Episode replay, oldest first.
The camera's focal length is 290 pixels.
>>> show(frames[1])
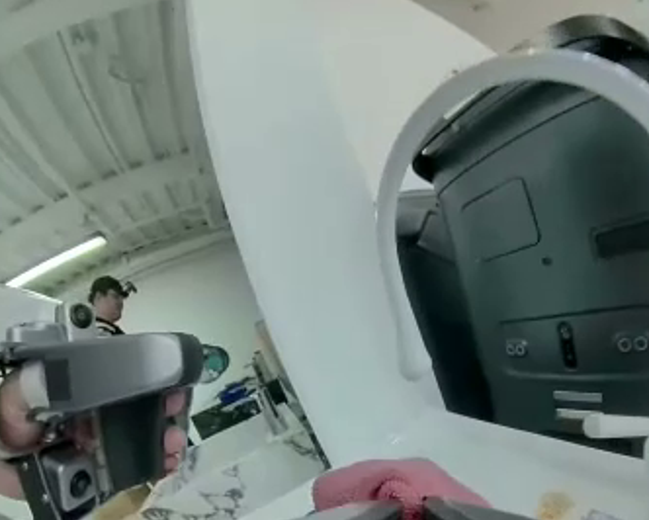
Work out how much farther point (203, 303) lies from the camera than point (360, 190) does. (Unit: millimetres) Estimated 3002 millimetres.
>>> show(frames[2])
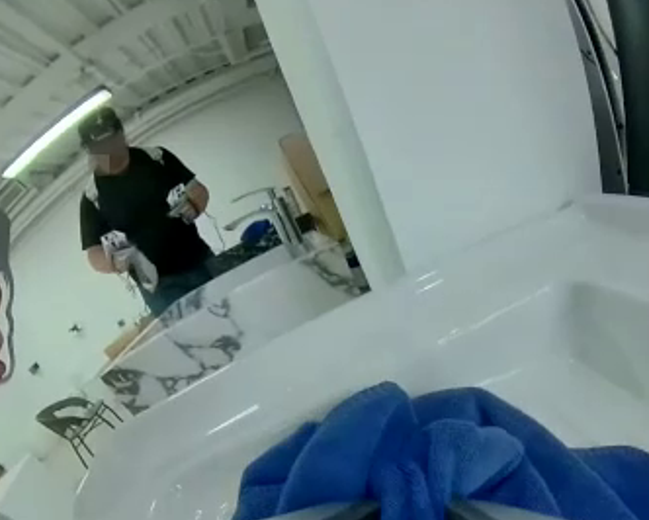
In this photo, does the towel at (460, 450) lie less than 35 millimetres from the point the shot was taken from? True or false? false
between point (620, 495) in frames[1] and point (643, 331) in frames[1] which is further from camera Point (643, 331) in frames[1] is deeper.
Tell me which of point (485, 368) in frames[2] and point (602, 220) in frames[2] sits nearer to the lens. Point (485, 368) in frames[2], I think.
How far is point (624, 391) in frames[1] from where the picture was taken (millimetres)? 279 millimetres.
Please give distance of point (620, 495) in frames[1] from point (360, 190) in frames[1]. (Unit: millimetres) About 596 millimetres apart.
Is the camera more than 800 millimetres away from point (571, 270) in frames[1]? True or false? false
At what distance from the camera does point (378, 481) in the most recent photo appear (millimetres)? I'd say 85 millimetres.
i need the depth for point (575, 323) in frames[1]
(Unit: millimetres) 366 millimetres or so.
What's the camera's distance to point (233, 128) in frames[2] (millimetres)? Approximately 3271 millimetres.
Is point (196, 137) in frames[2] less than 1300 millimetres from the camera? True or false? false
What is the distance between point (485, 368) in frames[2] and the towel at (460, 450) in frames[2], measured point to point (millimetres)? Best guess: 78 millimetres.
